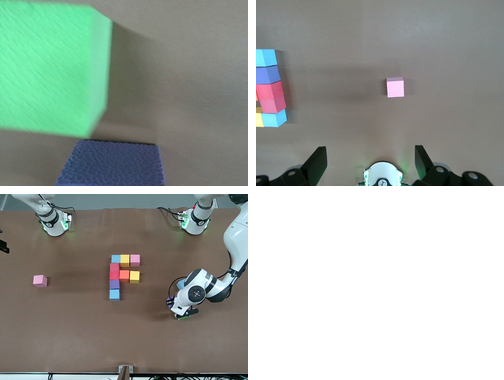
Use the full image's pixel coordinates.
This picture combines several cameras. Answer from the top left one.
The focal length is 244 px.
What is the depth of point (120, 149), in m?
0.17
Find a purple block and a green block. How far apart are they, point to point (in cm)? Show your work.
Purple block: pixel (110, 183), depth ≈ 13.0 cm
Green block: pixel (32, 68), depth ≈ 11.1 cm
Gap in the image plane ≈ 6.7 cm
Depth gap = 13.0 − 11.1 = 1.9 cm
Straight-line distance = √(gap in the image plane² + depth gap²) = √(6.7² + 1.9²) = 7.0 cm
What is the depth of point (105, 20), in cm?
13.7
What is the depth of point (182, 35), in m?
0.16
